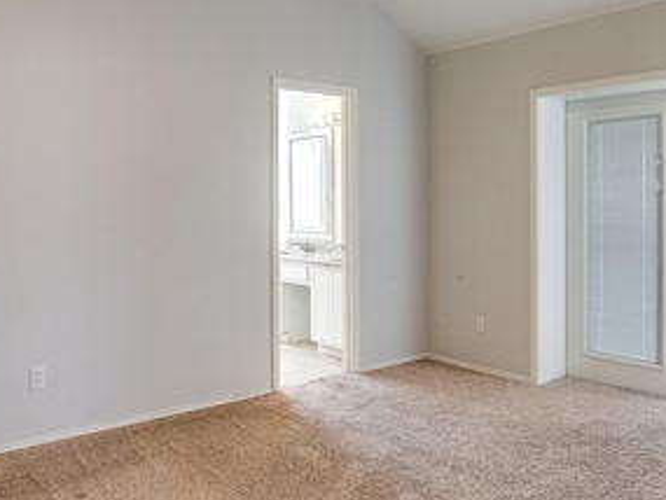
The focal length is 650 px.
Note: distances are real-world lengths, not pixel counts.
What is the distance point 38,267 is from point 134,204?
621 mm

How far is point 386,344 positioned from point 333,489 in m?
2.19

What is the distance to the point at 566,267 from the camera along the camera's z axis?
186 inches

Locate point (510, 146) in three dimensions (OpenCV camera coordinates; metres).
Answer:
(1.32, -0.77, 4.66)

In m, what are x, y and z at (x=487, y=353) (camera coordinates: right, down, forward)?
(1.20, 0.79, 4.91)

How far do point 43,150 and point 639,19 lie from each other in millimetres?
3590

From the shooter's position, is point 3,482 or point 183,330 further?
point 183,330

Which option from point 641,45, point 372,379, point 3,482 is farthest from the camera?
point 372,379

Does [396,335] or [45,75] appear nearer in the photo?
[45,75]

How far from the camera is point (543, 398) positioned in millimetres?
4226

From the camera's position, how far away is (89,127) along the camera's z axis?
12.3 ft

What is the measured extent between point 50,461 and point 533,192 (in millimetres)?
3391

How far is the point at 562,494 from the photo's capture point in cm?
287

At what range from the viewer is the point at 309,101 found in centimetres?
638

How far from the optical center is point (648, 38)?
3830 millimetres

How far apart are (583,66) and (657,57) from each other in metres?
0.51

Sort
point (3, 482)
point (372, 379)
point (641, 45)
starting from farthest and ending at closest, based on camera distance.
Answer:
point (372, 379) → point (641, 45) → point (3, 482)

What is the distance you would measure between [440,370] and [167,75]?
2885 millimetres

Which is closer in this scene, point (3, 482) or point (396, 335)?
point (3, 482)

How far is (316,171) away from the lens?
20.2 ft

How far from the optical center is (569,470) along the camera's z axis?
10.2 feet

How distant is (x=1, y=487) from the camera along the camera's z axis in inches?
124

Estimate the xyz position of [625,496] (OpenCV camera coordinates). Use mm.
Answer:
(1306, 1092, 2824)
